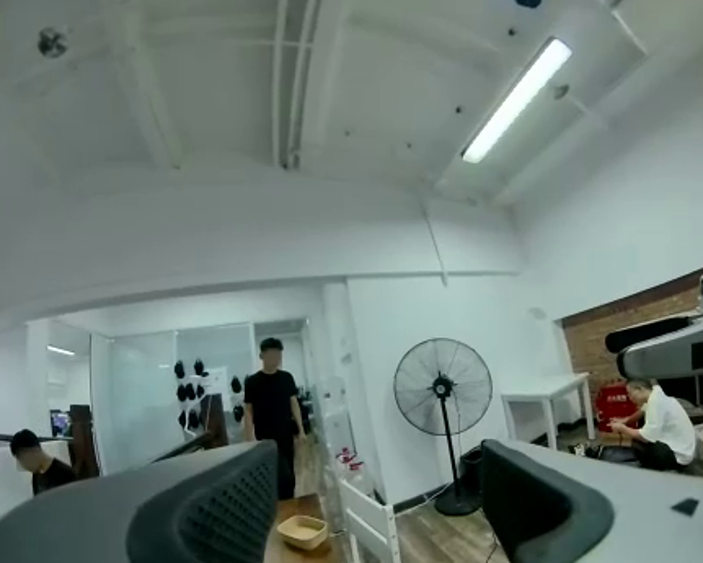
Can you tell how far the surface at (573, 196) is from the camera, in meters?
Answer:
Estimated at 2.20 m.
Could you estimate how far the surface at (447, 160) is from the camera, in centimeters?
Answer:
Roughly 251 cm.
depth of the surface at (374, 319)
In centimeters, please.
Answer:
About 216 cm.
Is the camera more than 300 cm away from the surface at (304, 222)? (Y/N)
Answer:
N
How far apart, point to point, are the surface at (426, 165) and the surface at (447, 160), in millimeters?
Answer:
Close to 284 mm.
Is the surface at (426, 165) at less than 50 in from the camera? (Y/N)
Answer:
N
